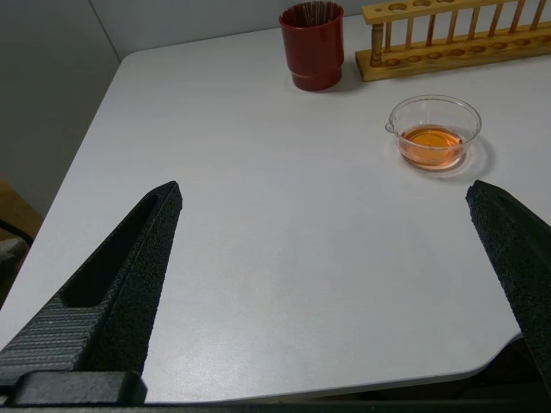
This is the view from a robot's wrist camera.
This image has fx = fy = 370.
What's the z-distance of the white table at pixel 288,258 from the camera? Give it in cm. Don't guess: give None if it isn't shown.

33.4 centimetres

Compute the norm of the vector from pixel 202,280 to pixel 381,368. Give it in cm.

16.8 centimetres

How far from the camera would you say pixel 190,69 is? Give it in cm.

59.8 centimetres

